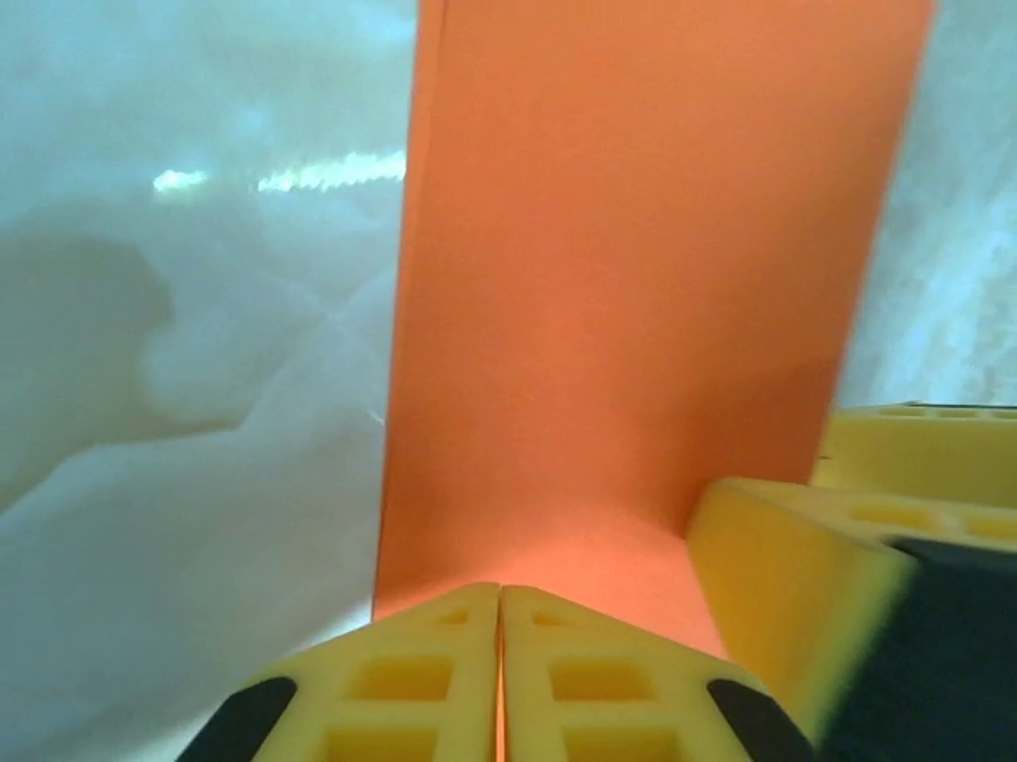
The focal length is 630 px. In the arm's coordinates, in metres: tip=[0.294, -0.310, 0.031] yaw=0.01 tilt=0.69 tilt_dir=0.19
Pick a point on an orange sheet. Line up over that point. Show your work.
Orange sheet: at (647, 181)
Spot straight below the gripper: (457, 575)
Error right in the picture ≈ 0.031 m
Error up in the picture ≈ 0.062 m
Picture right, in the arm's axes = (cos(yaw), sin(yaw)) = (cos(0.01), sin(0.01)) = (1.000, 0.010)
Picture up, in the arm's axes = (-sin(yaw), cos(yaw)) = (-0.010, 1.000)
Move = error right · picture right + error up · picture up = 0.031 · (1.000, 0.010) + 0.062 · (-0.010, 1.000) = (0.030, 0.062) m
Target = tip + move = (0.294, -0.310) + (0.030, 0.062) = (0.324, -0.248) m
Distance to move = √(0.030² + 0.062²) = 0.069 m
Already lined up (within 0.02 m)? 0.069 ≥ 0.02, so no
